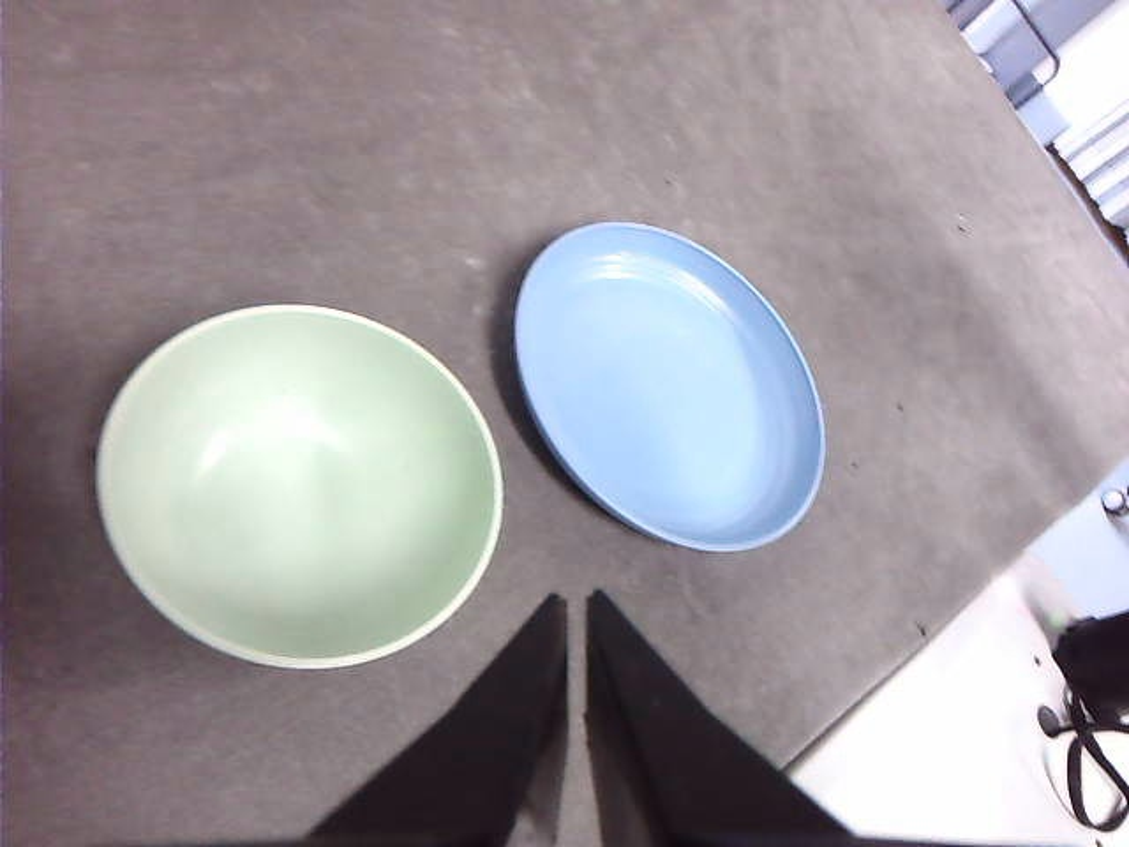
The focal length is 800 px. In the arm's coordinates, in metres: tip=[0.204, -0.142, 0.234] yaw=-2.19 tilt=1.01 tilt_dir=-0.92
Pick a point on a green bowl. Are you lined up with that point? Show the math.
Green bowl: at (300, 475)
Where the gripper would land if lowered vertically: (319, 811)
Gap right in the image ≈ -0.032 m
Gap up in the image ≈ 0.124 m
Image right, in the arm's axes = (cos(yaw), sin(yaw)) = (cos(-2.19), sin(-2.19)) = (-0.580, -0.814)
Image up, in the arm's axes = (-sin(yaw), cos(yaw)) = (0.814, -0.580)
Move = gap right × image right + gap up × image up = -0.032 × (-0.580, -0.814) + 0.124 × (0.814, -0.580) = (0.119, -0.046) m
New position = tip + move = (0.204, -0.142) + (0.119, -0.046) = (0.323, -0.188) m
Distance to move = √(0.119² + (-0.046)²) = 0.128 m
Lined up (within 0.02 m)? 0.128 ≥ 0.02, so no
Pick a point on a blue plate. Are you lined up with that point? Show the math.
Blue plate: at (672, 396)
Where the gripper would land if lowered vertically: (319, 811)
Gap right in the image ≈ 0.154 m
Gap up in the image ≈ 0.219 m
Image right, in the arm's axes = (cos(yaw), sin(yaw)) = (cos(-2.19), sin(-2.19)) = (-0.580, -0.814)
Image up, in the arm's axes = (-sin(yaw), cos(yaw)) = (0.814, -0.580)
Move = gap right × image right + gap up × image up = 0.154 × (-0.580, -0.814) + 0.219 × (0.814, -0.580) = (0.089, -0.252) m
New position = tip + move = (0.204, -0.142) + (0.089, -0.252) = (0.293, -0.394) m
Distance to move = √(0.089² + (-0.252)²) = 0.267 m
Lined up (within 0.02 m)? 0.267 ≥ 0.02, so no
